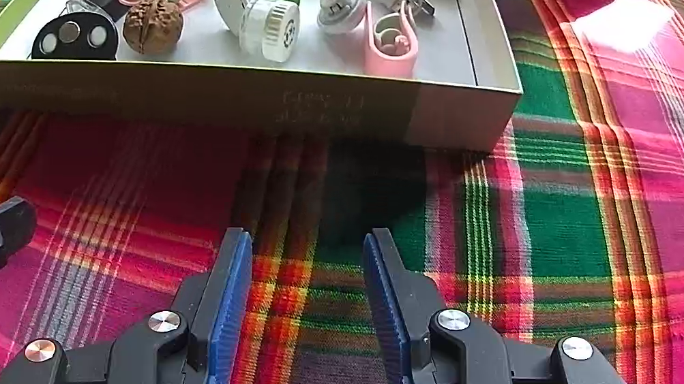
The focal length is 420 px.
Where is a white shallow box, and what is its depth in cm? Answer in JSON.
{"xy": [459, 99], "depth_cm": 13.2}
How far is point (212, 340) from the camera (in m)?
0.07
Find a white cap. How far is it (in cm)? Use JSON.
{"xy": [270, 22], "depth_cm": 16.7}
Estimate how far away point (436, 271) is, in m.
0.13
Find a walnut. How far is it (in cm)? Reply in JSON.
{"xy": [153, 22], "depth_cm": 17.6}
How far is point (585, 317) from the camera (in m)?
0.11
